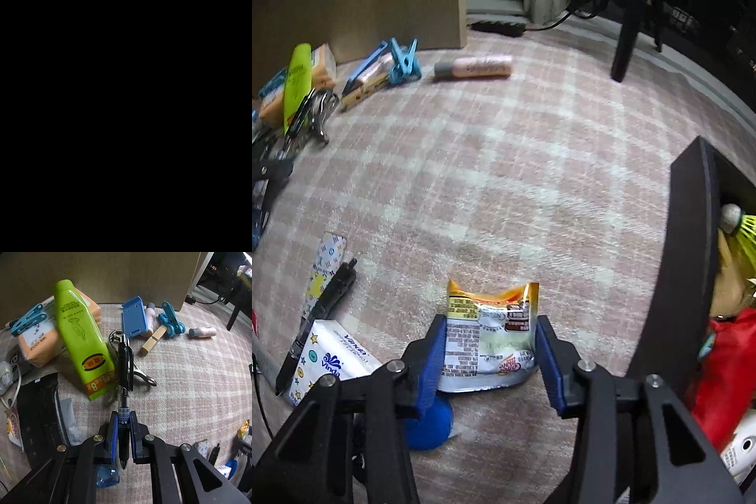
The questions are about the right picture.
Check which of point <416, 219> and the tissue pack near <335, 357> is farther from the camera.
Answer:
point <416, 219>
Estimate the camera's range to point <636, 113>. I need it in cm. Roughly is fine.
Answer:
17
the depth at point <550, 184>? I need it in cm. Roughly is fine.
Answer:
15
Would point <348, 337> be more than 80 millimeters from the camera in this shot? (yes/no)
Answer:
yes
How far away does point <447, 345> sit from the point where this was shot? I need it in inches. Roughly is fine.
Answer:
4
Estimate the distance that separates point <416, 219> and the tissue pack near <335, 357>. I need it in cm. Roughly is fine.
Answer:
10
